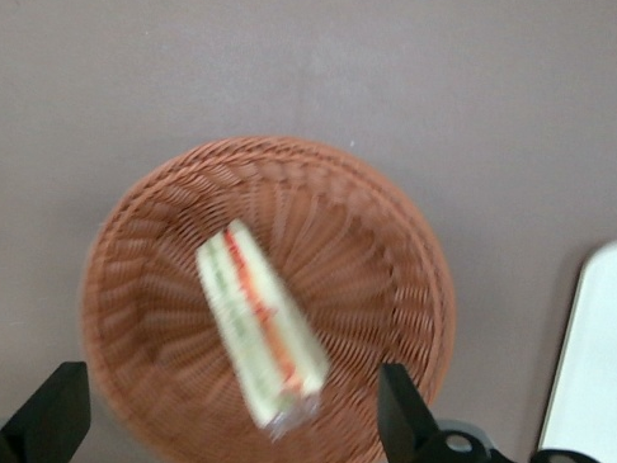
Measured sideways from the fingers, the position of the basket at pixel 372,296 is 10cm to the right.
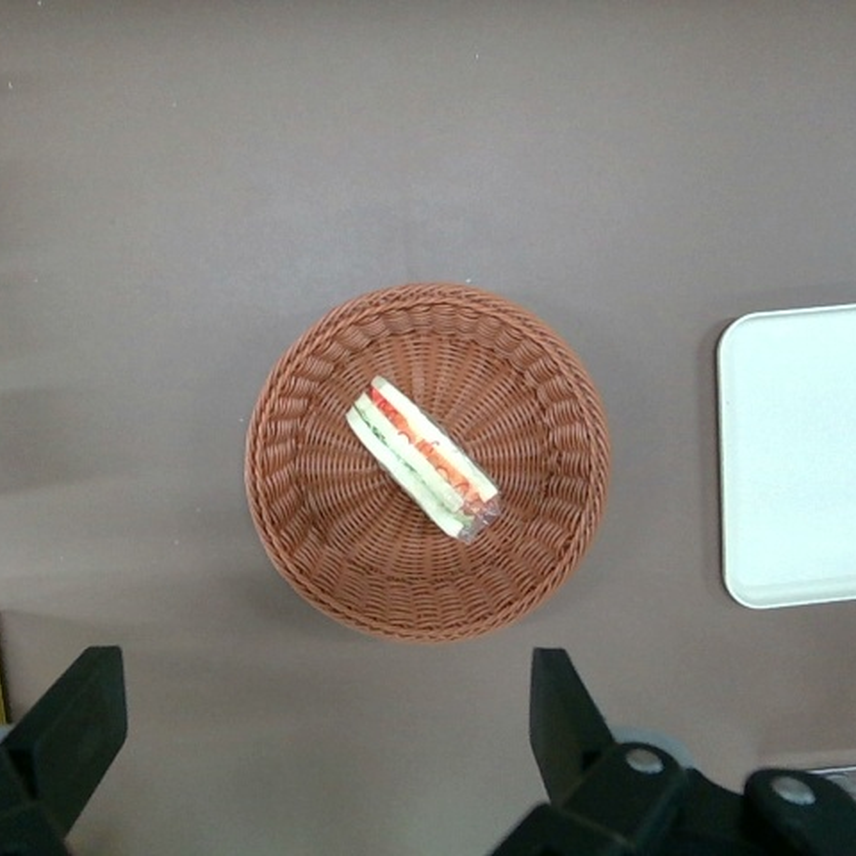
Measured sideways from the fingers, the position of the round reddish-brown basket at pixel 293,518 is 6cm to the left.
